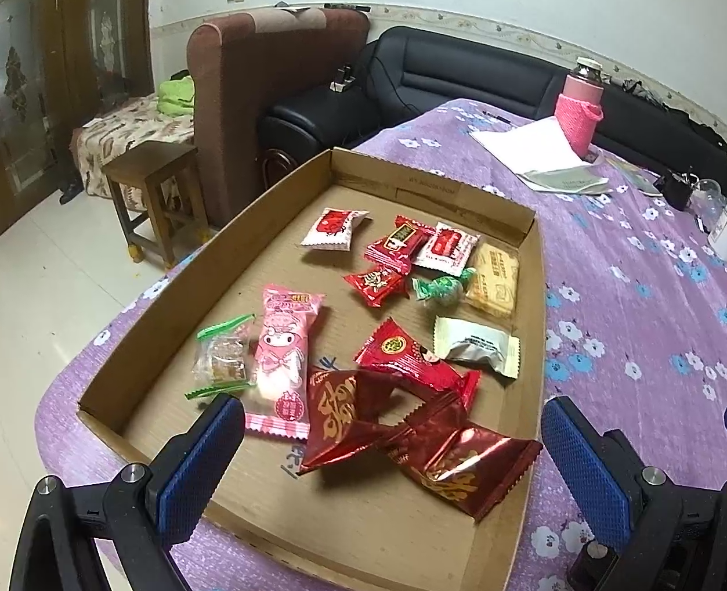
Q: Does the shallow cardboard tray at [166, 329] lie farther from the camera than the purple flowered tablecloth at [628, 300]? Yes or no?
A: No.
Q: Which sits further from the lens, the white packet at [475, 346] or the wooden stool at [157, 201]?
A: The wooden stool.
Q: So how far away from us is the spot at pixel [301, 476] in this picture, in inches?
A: ~6.1in.
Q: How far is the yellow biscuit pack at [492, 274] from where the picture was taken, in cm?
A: ~25.8cm.
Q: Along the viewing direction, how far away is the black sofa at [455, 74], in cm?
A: ~130.7cm.
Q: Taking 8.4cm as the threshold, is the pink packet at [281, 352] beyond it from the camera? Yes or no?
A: Yes.
